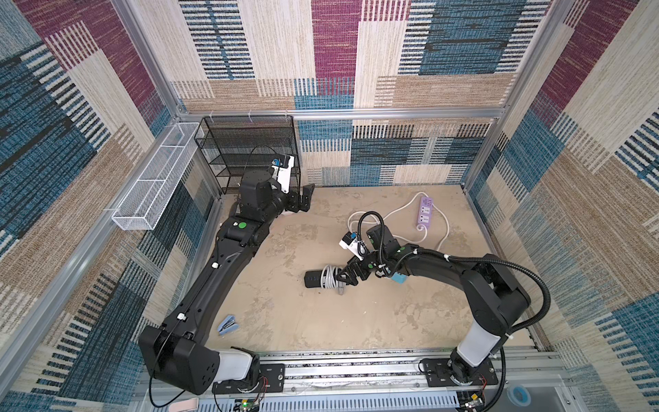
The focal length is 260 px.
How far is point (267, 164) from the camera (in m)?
1.160
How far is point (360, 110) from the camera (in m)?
0.967
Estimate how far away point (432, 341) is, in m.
0.813
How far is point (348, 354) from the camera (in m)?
0.817
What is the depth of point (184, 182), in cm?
100.2
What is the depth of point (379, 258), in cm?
71.9
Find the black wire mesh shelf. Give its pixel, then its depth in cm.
(235, 148), 110.2 cm
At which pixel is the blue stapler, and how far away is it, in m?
(229, 325), 0.823 m
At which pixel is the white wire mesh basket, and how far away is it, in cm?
(144, 205), 72.0 cm
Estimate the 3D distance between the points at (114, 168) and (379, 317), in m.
0.878
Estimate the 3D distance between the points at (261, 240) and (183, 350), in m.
0.227
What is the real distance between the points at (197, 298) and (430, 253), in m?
0.506
